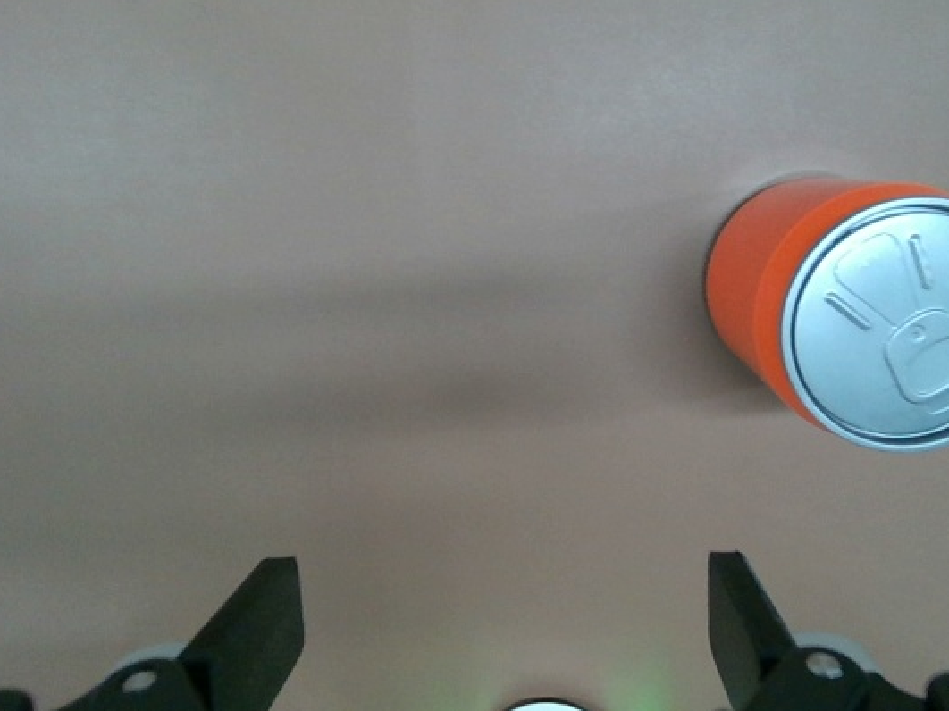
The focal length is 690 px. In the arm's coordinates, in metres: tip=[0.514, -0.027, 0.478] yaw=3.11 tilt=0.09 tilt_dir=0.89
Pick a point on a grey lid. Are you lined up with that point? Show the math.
Grey lid: pixel (912, 324)
Spot straight below the gripper: (562, 278)
Gap right in the image ≈ 0.225 m
Gap up in the image ≈ -0.002 m
Image right, in the arm's axes = (cos(yaw), sin(yaw)) = (cos(3.11), sin(3.11)) = (-1.000, 0.032)
Image up, in the arm's axes = (-sin(yaw), cos(yaw)) = (-0.032, -1.000)
Move = gap right * image right + gap up * image up = 0.225 * (-1.000, 0.032) + (-0.002) * (-0.032, -1.000) = (-0.225, 0.009) m
New position = tip + move = (0.514, -0.027) + (-0.225, 0.009) = (0.289, -0.018) m
Distance to move = sqrt((-0.225)^2 + 0.009^2) = 0.225 m
Lined up (within 0.02 m)? 0.225 >= 0.02, so no
